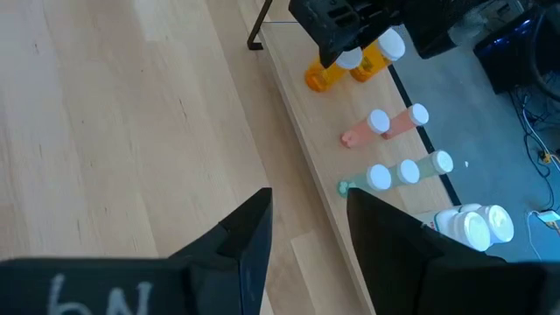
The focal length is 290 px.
- Would pulling the smooth white cap at (378, 171) to the right bring it closer to the centre of the photo?
- no
- To drag the smooth white cap at (378, 171) away from the centre of the photo, which way should it be pulled, right or left?
- right
